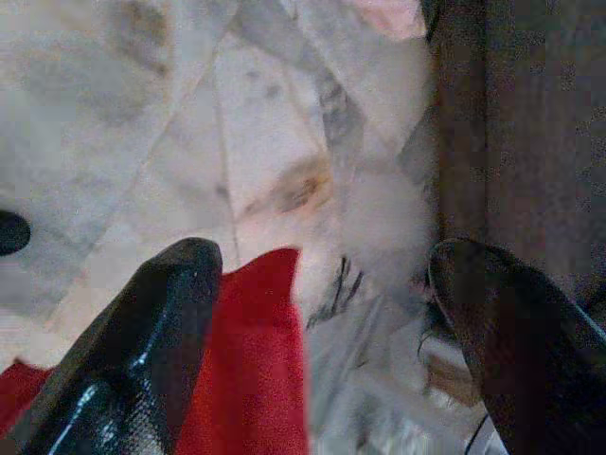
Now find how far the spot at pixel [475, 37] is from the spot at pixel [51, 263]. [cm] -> 89.3 cm
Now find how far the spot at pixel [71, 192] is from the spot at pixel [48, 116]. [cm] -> 11.3 cm
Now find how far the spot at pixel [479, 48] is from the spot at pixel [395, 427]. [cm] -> 106.8 cm
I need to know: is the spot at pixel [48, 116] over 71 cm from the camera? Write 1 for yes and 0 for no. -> 0
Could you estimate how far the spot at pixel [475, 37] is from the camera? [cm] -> 79.3 cm
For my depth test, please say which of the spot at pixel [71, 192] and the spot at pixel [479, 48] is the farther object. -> the spot at pixel [479, 48]
